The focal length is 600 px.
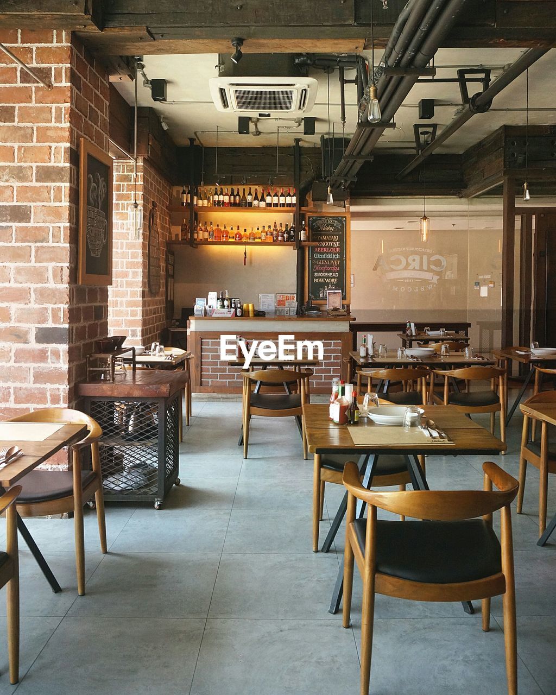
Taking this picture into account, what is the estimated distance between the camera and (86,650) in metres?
2.21

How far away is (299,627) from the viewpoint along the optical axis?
7.80 feet

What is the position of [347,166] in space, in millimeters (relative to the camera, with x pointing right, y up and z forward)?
(808, 2114, 7051)

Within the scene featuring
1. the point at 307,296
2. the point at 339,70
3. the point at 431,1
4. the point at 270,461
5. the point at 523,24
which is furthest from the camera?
the point at 307,296

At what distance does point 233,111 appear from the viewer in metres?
5.71

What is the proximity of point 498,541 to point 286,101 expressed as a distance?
441 centimetres

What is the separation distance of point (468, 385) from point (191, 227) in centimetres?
429

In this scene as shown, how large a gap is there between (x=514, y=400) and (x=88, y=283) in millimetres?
5646

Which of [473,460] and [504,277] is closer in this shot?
[473,460]

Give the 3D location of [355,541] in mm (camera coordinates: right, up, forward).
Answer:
(274, -688, 2141)

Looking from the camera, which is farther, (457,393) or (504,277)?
(504,277)

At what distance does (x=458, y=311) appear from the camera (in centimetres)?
1073

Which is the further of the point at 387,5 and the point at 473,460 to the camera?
the point at 473,460

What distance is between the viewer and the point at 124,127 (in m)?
6.64

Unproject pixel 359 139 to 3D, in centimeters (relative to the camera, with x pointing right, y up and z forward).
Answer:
(78, 199, 577)

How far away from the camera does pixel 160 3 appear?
3648 millimetres

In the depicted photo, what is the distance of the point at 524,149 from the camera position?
25.5 ft

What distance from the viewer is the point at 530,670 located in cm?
209

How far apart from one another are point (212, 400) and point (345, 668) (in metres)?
5.45

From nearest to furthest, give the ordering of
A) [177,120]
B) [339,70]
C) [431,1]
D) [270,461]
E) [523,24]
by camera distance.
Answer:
[431,1], [523,24], [270,461], [339,70], [177,120]

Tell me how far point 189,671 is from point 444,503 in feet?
3.57

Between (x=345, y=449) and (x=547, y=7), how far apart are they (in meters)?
3.06

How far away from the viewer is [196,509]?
371 centimetres
